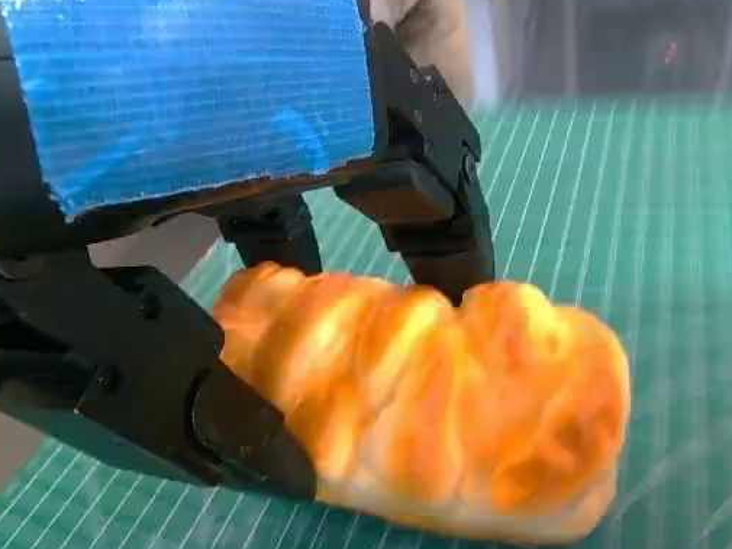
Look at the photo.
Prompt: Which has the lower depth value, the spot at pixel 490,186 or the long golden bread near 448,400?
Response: The long golden bread near 448,400

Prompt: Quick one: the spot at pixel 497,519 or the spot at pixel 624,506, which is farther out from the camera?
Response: The spot at pixel 624,506

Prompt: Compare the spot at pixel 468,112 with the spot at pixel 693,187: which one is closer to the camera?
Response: The spot at pixel 693,187

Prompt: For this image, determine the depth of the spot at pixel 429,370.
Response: 12.0 cm

